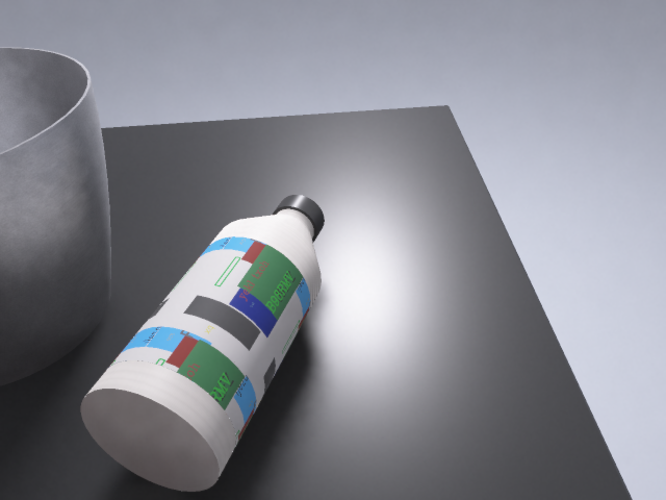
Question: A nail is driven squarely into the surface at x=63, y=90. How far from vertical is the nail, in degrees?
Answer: 83 degrees.

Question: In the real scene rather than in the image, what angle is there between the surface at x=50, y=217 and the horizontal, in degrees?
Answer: 81 degrees.

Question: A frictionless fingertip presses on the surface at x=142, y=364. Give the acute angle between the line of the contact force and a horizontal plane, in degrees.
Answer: 83 degrees.

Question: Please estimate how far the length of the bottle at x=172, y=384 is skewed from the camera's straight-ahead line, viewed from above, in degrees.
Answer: 21 degrees.

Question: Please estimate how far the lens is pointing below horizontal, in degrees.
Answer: 37 degrees.

